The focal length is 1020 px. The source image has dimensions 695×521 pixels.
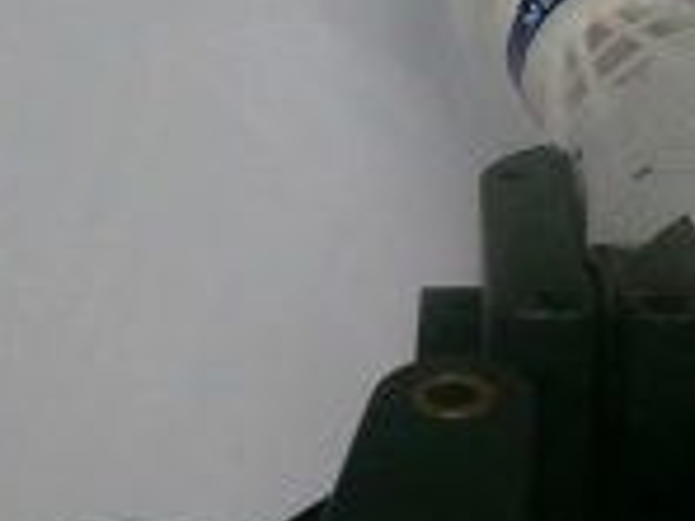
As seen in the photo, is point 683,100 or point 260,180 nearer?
point 683,100

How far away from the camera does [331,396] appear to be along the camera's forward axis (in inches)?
6.66

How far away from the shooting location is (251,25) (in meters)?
0.201

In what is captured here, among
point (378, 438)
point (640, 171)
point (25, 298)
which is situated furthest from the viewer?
point (25, 298)

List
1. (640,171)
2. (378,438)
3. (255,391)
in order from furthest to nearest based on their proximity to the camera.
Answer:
(255,391) → (640,171) → (378,438)

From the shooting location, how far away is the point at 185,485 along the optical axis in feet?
0.561

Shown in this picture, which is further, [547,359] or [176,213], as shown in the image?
[176,213]

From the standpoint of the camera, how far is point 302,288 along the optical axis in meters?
0.178

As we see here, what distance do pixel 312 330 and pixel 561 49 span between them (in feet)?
0.245

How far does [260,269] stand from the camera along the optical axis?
0.181 metres

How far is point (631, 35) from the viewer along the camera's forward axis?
0.108m

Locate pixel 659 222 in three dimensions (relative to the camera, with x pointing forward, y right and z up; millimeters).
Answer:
(93, 29, 3)

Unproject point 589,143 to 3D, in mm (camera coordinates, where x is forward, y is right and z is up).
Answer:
(107, 26, 13)

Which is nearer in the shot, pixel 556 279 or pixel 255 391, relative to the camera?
pixel 556 279

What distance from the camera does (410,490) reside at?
0.212 feet

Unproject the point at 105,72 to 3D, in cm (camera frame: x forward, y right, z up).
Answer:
(20.7, -4.7, 3.7)

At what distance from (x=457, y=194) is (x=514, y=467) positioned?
4.42 inches

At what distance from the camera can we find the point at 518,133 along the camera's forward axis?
0.176 meters

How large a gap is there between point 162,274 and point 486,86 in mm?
66

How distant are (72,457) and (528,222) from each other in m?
0.112

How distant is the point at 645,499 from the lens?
79 millimetres

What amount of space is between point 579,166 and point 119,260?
0.106m
